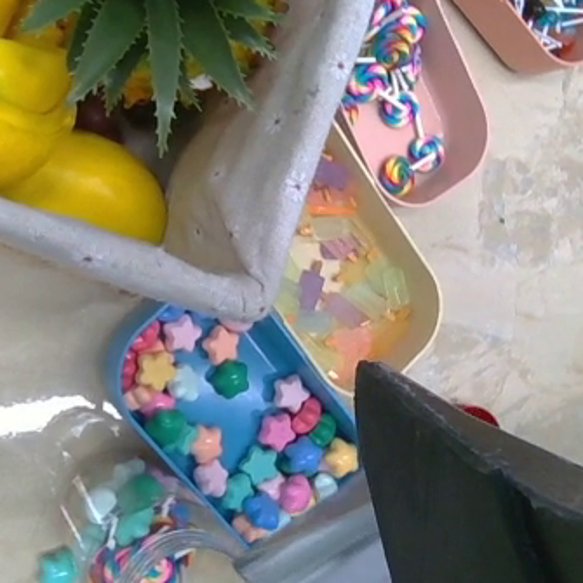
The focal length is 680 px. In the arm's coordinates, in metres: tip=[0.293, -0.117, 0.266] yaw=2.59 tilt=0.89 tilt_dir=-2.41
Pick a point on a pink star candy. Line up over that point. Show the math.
Pink star candy: pixel (180, 333)
Where the gripper would land: (30, 304)
Gap right in the image ≈ 0.084 m
Gap up in the image ≈ -0.018 m
Image right, in the arm's axes = (cos(yaw), sin(yaw)) = (cos(2.59), sin(2.59)) = (-0.852, 0.524)
Image up, in the arm's axes = (-sin(yaw), cos(yaw)) = (-0.524, -0.852)
Move = gap right * image right + gap up * image up = 0.084 * (-0.852, 0.524) + (-0.018) * (-0.524, -0.852) = (-0.062, 0.059) m
Target = tip + move = (0.293, -0.117) + (-0.062, 0.059) = (0.231, -0.058) m
Distance to move = sqrt((-0.062)^2 + 0.059^2) = 0.086 m
Lined up to begin with (within 0.02 m)? 0.086 >= 0.02, so no
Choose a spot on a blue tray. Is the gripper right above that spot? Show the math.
Blue tray: pixel (274, 355)
Where the gripper would land: (30, 304)
Gap right in the image ≈ 0.151 m
Gap up in the image ≈ -0.035 m
Image right, in the arm's axes = (cos(yaw), sin(yaw)) = (cos(2.59), sin(2.59)) = (-0.852, 0.524)
Image up, in the arm's axes = (-sin(yaw), cos(yaw)) = (-0.524, -0.852)
Move = gap right * image right + gap up * image up = 0.151 * (-0.852, 0.524) + (-0.035) * (-0.524, -0.852) = (-0.110, 0.109) m
Target = tip + move = (0.293, -0.117) + (-0.110, 0.109) = (0.183, -0.008) m
Distance to move = sqrt((-0.110)^2 + 0.109^2) = 0.155 m
Lined up (within 0.02 m)? 0.155 >= 0.02, so no
